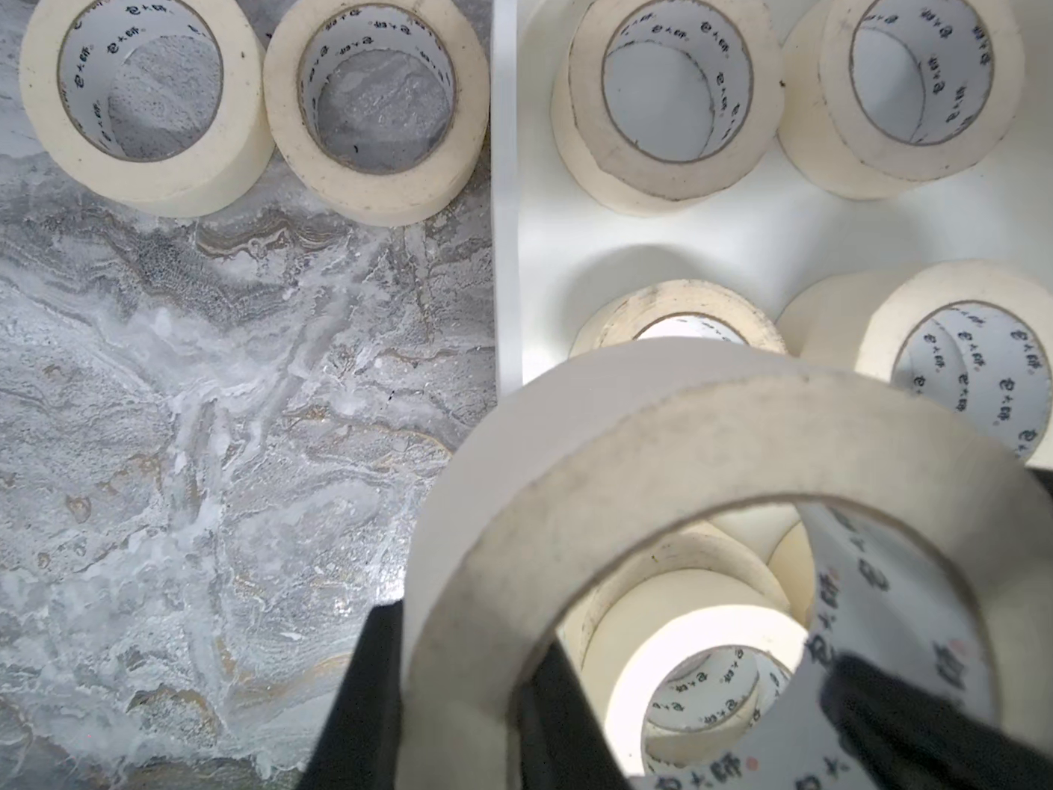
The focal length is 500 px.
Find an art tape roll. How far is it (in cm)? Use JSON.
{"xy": [904, 60], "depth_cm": 30.1}
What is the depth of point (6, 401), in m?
0.279
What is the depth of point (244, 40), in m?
0.249
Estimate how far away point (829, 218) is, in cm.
30.0
